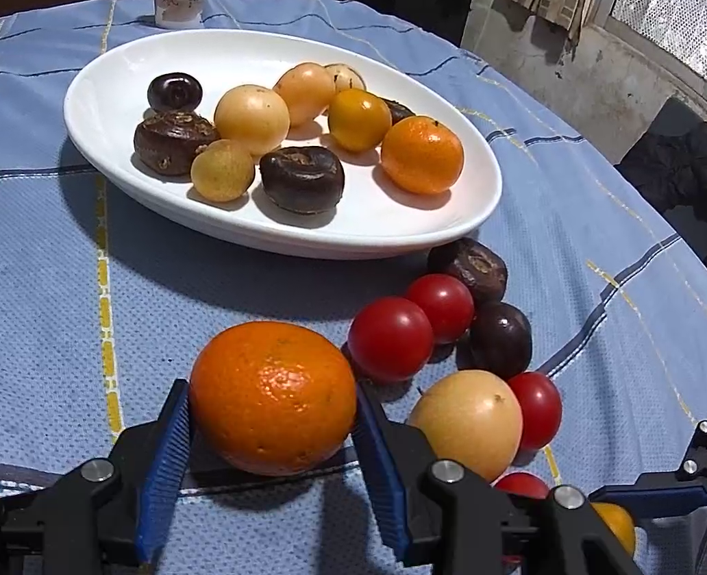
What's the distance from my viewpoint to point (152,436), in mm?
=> 83 mm
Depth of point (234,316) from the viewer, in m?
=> 0.156 m
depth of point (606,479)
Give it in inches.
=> 6.0 in
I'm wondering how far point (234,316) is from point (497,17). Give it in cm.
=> 184.8 cm
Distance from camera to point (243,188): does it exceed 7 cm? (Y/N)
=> Y
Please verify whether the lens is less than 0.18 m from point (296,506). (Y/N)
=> Y
